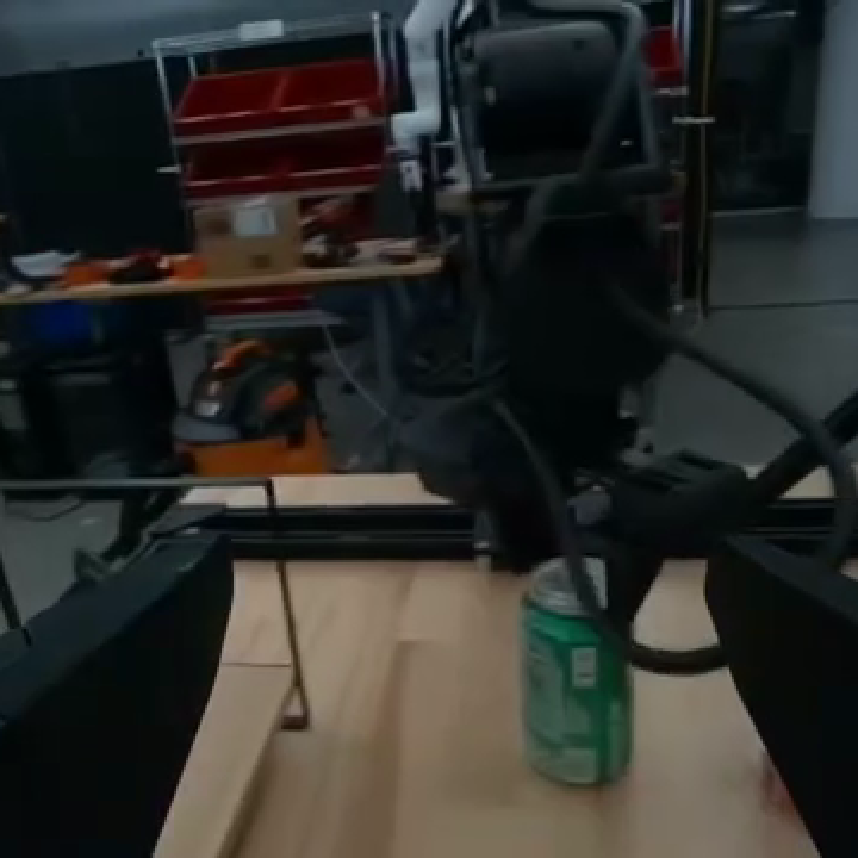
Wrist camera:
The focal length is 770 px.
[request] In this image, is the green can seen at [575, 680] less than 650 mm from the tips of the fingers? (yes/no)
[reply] Yes.
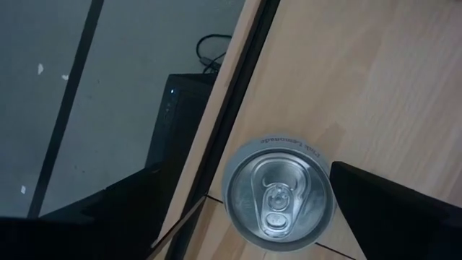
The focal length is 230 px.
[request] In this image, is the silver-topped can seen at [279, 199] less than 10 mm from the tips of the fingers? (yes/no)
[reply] No.
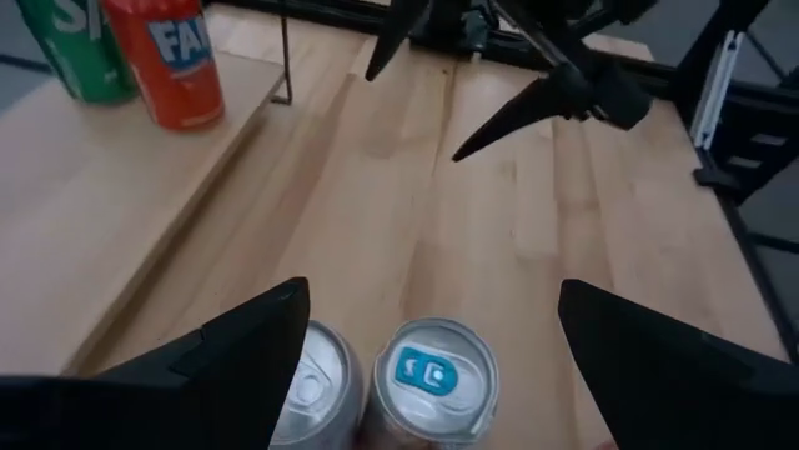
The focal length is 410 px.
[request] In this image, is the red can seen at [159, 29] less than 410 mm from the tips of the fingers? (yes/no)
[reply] Yes.
